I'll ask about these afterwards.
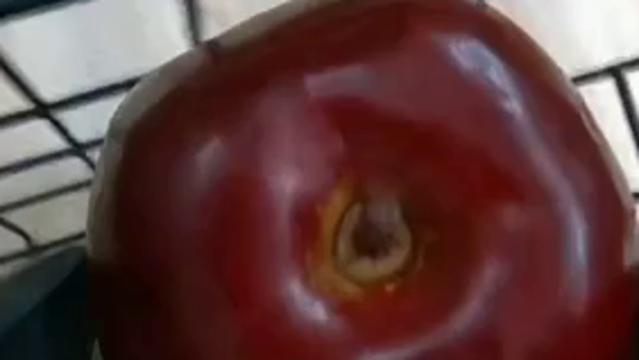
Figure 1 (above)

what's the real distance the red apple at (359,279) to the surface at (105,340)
Approx. 3 centimeters.
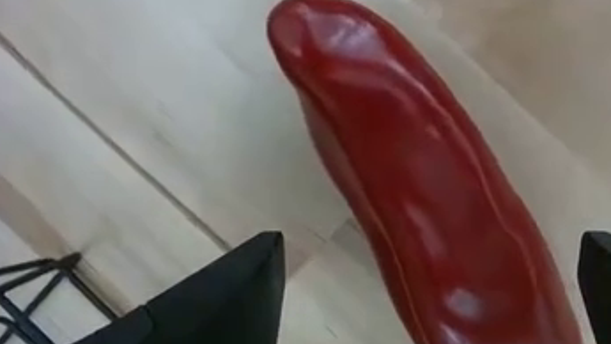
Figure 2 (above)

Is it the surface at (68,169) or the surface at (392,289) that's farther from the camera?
The surface at (68,169).
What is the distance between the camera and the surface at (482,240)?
Approx. 12 centimeters.
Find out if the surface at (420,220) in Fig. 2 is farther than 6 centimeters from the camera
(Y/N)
Y.
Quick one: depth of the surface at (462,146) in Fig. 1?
Approx. 8 centimeters.
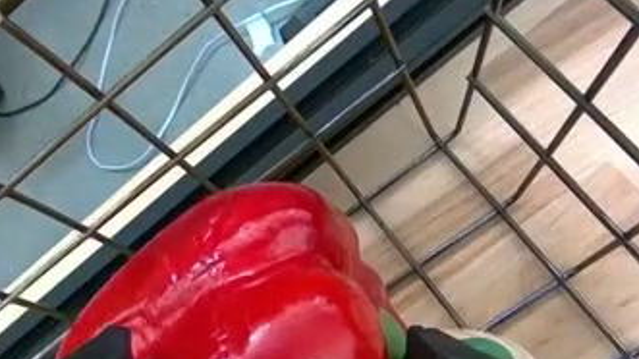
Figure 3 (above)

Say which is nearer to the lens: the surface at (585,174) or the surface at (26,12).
The surface at (585,174).
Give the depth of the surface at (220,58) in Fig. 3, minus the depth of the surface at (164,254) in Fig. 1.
106 centimeters.
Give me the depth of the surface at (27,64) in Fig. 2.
Approx. 17 centimeters.
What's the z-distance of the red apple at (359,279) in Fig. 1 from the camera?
Approx. 8 centimeters.
